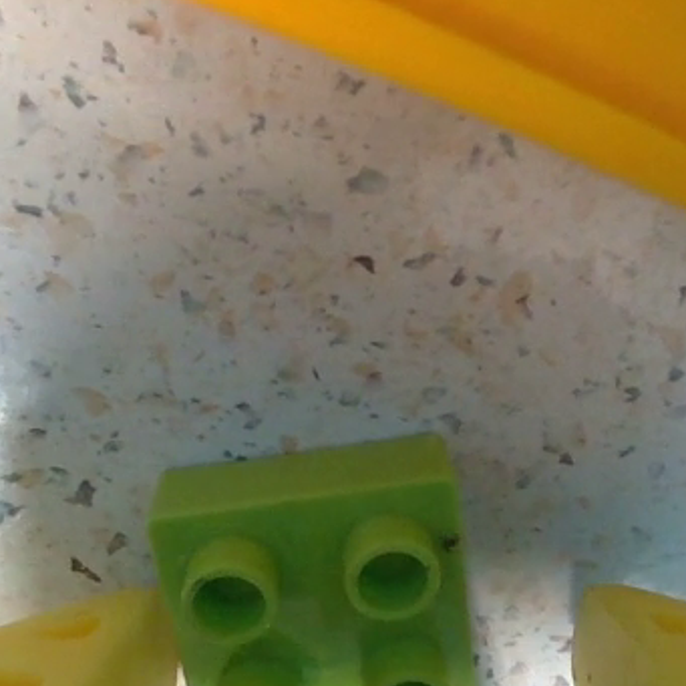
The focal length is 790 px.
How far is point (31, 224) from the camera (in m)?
0.077
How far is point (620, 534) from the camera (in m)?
0.094
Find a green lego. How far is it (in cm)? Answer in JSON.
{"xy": [310, 568], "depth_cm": 8.2}
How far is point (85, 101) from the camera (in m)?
0.073
